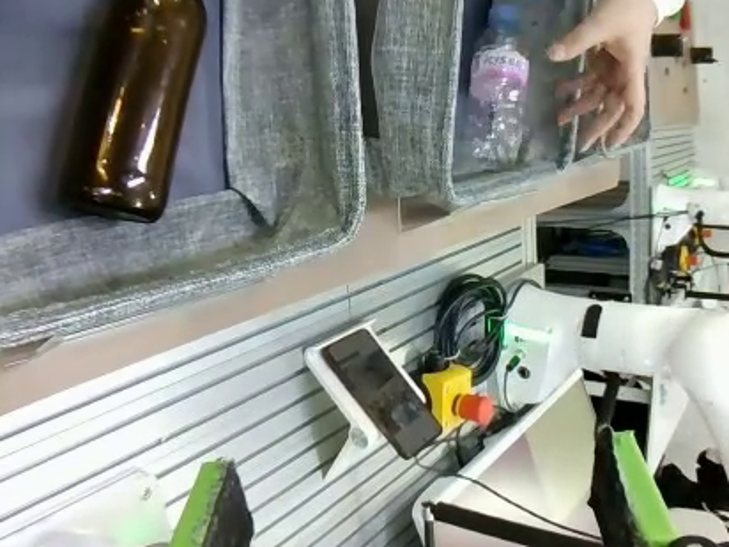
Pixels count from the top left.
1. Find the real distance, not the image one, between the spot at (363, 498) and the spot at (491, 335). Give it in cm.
32.6 cm
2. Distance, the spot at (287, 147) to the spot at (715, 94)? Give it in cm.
296.6 cm
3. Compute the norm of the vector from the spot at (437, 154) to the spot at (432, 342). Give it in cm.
47.7 cm
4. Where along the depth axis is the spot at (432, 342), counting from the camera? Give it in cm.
86.3 cm
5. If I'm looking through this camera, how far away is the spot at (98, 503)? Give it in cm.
47.1 cm
